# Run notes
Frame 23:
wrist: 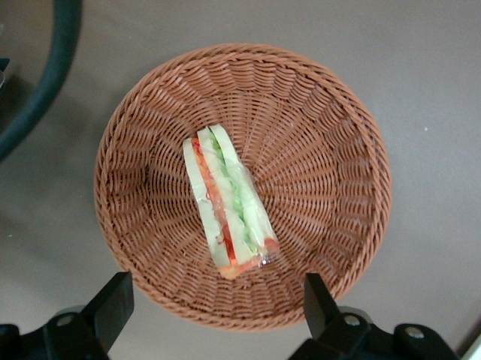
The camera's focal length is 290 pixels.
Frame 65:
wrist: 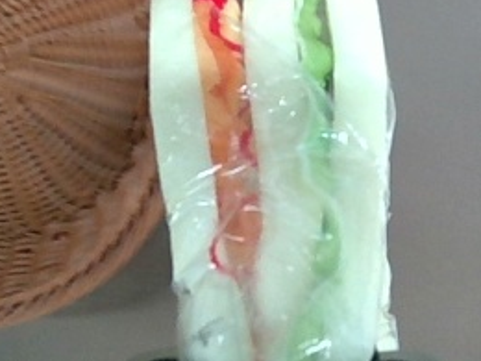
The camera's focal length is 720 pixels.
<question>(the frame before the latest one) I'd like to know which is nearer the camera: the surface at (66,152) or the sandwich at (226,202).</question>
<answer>The closer one is the sandwich at (226,202).</answer>
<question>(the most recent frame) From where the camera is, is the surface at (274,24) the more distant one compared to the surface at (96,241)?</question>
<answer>No</answer>
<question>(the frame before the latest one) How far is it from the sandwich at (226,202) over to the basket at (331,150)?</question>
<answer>The distance is about 14.0 cm.</answer>
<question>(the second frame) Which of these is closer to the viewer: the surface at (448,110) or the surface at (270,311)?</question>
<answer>The surface at (270,311) is nearer the lens.</answer>
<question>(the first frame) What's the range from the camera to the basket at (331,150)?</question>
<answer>About 31.4 cm.</answer>
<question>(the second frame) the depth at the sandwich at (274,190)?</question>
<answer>It's about 13.2 cm away.</answer>
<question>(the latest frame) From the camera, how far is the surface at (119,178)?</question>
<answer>I'd say 43.2 cm.</answer>
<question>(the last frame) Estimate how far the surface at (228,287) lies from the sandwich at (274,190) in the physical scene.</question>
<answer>I get 1.9 cm.</answer>
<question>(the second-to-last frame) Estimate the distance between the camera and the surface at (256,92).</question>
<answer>Close to 30.8 cm.</answer>
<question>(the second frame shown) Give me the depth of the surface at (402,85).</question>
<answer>Looks like 39.6 cm.</answer>
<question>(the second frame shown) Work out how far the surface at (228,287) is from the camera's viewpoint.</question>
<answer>12.8 cm, roughly.</answer>
